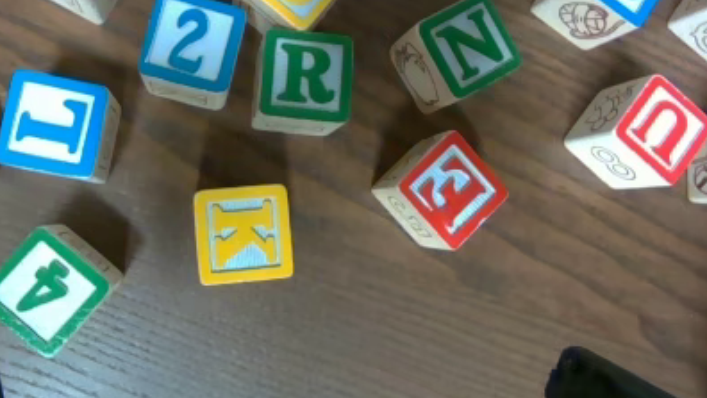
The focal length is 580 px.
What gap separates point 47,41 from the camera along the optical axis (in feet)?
0.64

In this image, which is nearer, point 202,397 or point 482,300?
point 202,397

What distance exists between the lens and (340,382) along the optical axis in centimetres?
22.0

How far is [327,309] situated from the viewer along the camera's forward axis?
220 millimetres

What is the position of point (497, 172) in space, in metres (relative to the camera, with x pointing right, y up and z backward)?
(0.055, 0.011, -0.239)

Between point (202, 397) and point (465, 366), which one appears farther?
point (465, 366)

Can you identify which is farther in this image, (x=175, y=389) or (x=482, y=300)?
(x=482, y=300)

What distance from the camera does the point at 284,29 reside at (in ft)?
0.62

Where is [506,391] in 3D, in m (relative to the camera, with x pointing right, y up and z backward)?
(0.058, -0.074, -0.237)

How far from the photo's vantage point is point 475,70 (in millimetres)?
205

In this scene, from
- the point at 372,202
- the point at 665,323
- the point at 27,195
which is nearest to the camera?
the point at 27,195

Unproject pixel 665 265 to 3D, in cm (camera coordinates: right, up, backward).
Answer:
(12.5, -2.7, -25.6)

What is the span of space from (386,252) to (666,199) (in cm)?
12.1

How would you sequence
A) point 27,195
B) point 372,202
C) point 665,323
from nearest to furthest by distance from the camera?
point 27,195
point 372,202
point 665,323

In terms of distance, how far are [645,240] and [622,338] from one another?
0.04 m

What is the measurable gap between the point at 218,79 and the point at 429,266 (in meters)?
0.11

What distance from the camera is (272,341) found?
21.4 centimetres

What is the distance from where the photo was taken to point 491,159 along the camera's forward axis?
23.8 centimetres

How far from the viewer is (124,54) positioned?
203mm

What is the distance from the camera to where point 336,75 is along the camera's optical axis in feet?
0.63

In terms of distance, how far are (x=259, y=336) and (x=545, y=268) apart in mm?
116

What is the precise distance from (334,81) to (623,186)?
127mm

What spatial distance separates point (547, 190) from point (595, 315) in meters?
0.05
